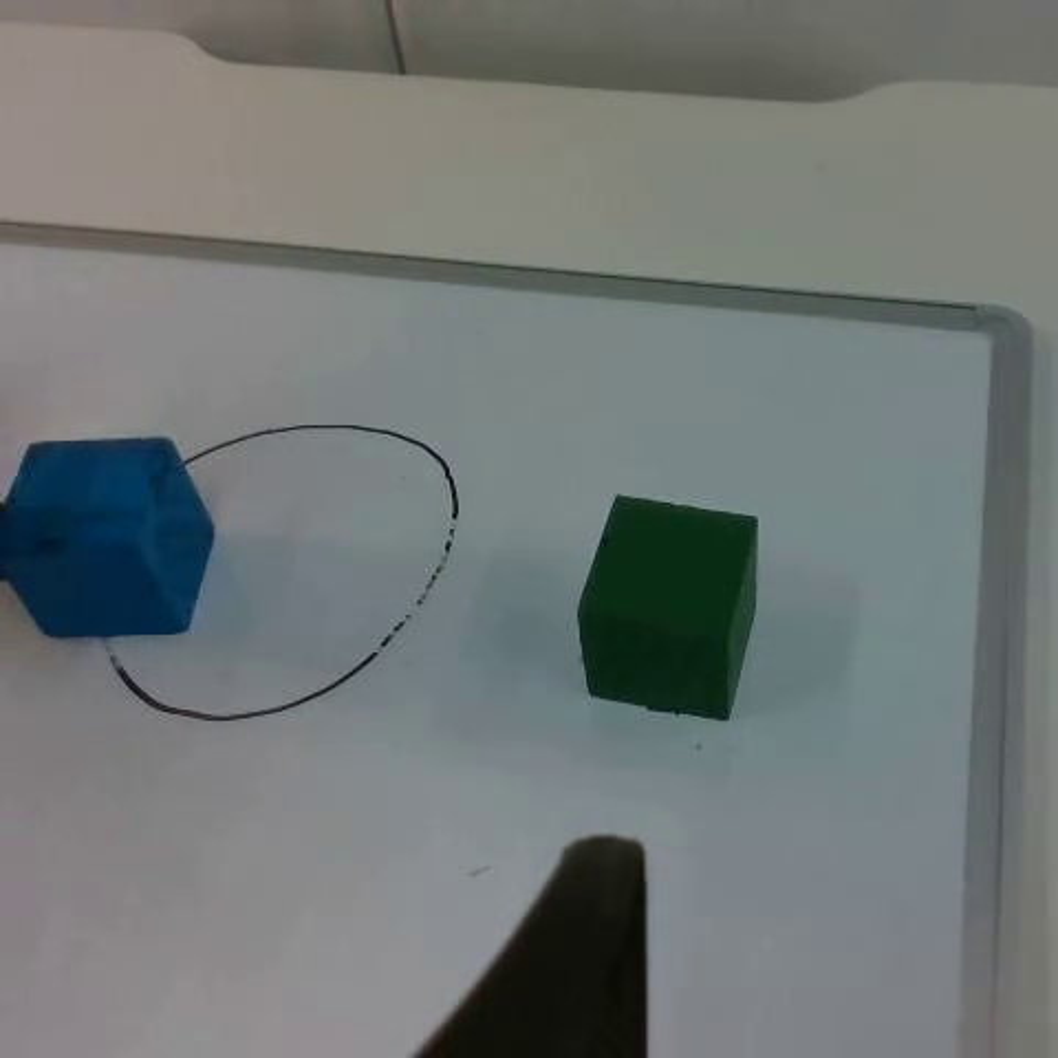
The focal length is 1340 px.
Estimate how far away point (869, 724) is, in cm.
43.4
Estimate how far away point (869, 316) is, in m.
0.573
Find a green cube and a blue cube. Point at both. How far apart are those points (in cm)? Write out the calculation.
Green cube: at (666, 607), depth ≈ 40.4 cm
Blue cube: at (109, 536), depth ≈ 42.9 cm
Gap in the image plane ≈ 17.9 cm
Depth gap = 42.9 − 40.4 = 2.5 cm
Distance = √(gap in the image plane² + depth gap²) = √(17.9² + 2.5²) = 18.1 cm
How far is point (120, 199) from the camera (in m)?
0.650
